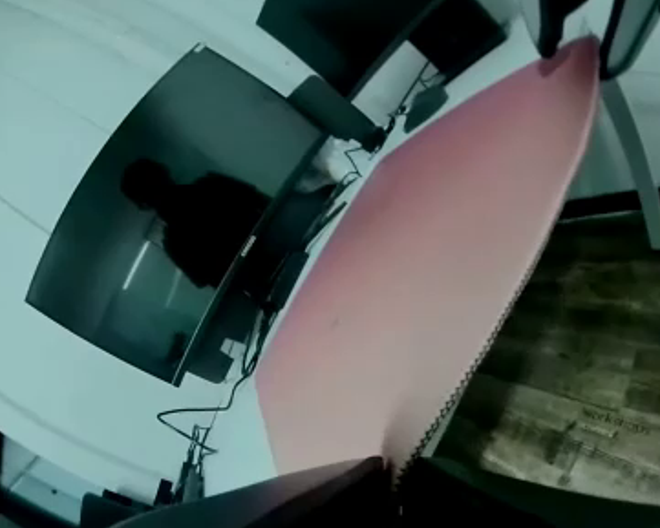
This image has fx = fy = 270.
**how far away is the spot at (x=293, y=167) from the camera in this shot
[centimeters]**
59.0 centimeters

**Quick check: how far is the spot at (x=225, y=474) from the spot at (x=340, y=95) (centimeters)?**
81.8 centimeters

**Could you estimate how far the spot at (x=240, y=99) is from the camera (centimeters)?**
56.3 centimeters

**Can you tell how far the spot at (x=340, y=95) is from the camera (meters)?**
0.682 meters

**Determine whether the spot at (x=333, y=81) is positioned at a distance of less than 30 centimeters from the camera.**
no

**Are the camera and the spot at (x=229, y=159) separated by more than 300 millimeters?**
yes

